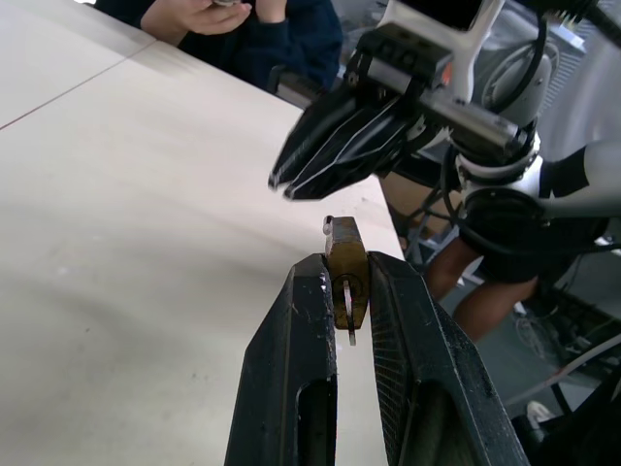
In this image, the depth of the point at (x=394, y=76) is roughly 14.9cm.
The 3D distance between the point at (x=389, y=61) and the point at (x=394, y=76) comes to 0.6cm.
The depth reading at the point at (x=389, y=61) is 15.0cm.
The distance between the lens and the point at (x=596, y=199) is 29.1cm.
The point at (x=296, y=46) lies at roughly 68.0cm from the camera.
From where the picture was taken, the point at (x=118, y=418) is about 17.2cm away.
